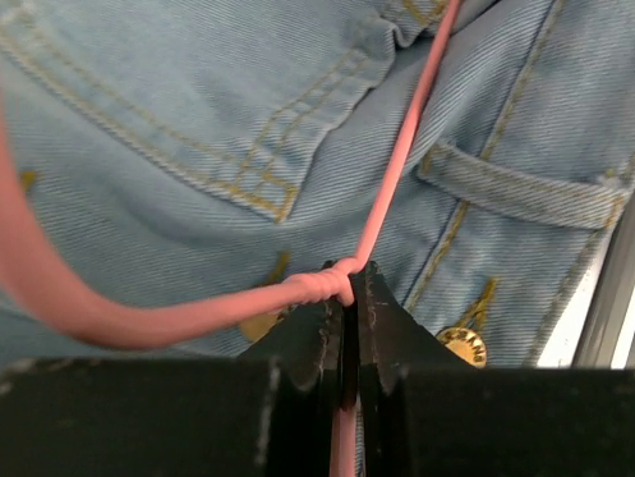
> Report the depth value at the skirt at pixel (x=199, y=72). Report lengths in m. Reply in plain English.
The depth of the skirt at pixel (x=199, y=72) is 0.18 meters.
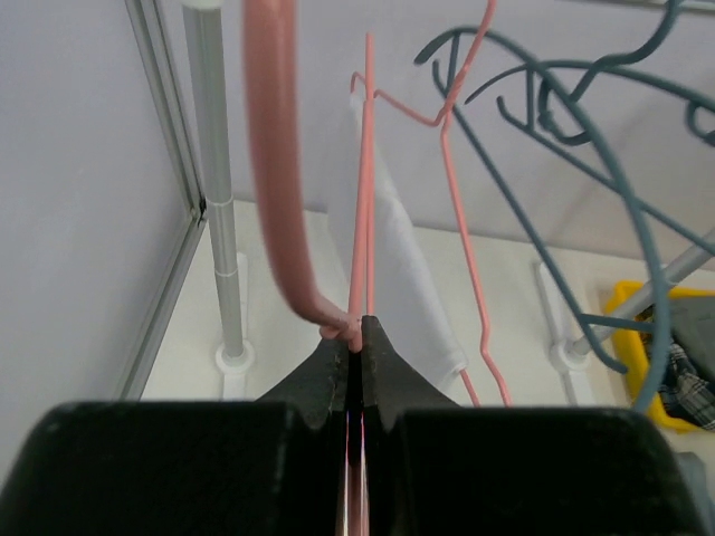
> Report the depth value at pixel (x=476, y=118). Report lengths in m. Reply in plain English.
The depth of pixel (x=476, y=118) is 0.65 meters.
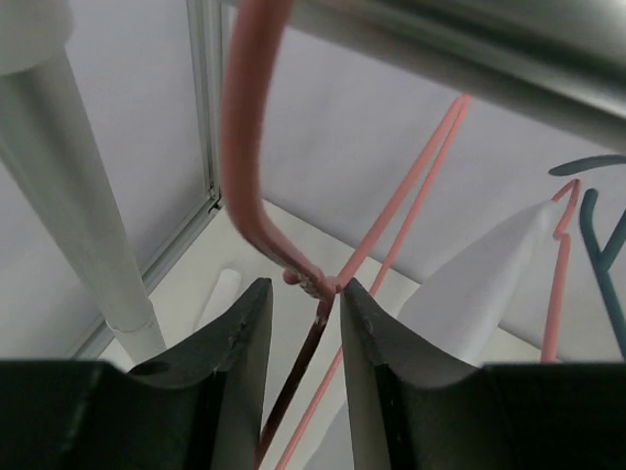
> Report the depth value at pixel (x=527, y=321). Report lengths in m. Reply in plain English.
The depth of pixel (x=527, y=321) is 0.60 meters.
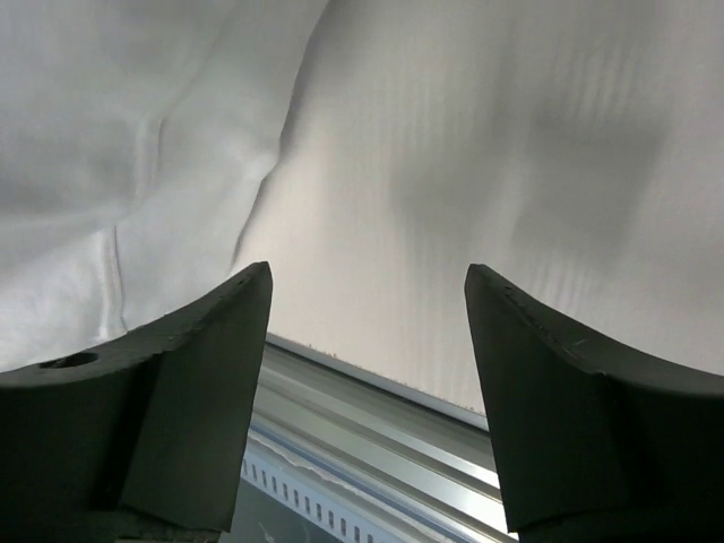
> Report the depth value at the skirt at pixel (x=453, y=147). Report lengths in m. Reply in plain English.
The depth of the skirt at pixel (x=453, y=147) is 0.17 meters.
